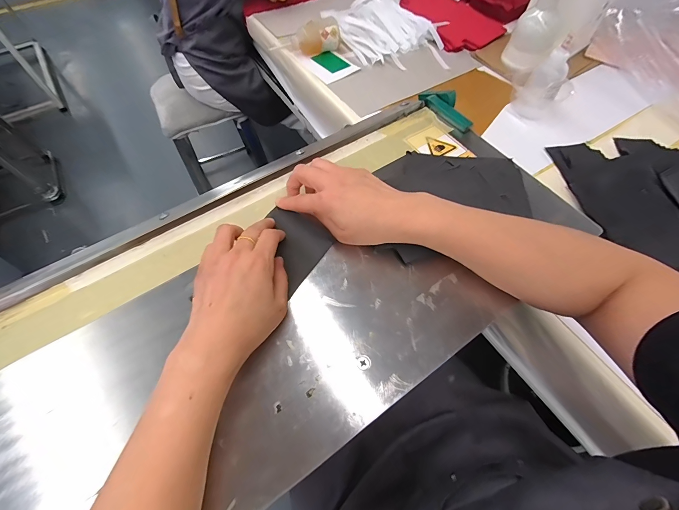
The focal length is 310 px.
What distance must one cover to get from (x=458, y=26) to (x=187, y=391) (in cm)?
100.2

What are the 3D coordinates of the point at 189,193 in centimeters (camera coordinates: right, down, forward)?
(-94.0, -38.3, 191.9)

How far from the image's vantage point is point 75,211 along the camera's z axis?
5.037 ft

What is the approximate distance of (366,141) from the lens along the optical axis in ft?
1.369

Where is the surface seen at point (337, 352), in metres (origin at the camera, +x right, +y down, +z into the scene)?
(-0.002, 0.091, 0.286)

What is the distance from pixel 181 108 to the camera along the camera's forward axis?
1079 millimetres

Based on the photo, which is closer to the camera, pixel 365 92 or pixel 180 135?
pixel 365 92

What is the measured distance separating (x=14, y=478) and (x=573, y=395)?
2.105 ft

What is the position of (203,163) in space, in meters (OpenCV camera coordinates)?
(-0.699, -0.468, 1.577)

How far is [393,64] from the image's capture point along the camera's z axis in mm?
742

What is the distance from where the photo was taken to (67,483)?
0.875 ft

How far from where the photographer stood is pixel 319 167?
324 mm

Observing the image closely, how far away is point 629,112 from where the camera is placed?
664 mm

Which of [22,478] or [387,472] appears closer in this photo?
[22,478]

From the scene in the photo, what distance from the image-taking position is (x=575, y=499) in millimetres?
205

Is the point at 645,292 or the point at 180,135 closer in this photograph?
the point at 645,292

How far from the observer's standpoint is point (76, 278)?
317 mm

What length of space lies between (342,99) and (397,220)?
19.24 inches

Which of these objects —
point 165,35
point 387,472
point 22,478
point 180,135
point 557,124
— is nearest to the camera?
point 22,478

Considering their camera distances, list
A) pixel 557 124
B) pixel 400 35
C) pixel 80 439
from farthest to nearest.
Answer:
pixel 400 35
pixel 557 124
pixel 80 439

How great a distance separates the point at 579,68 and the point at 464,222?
0.804 meters

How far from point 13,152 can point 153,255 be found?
6.124ft

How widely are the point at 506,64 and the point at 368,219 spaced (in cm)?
70.6
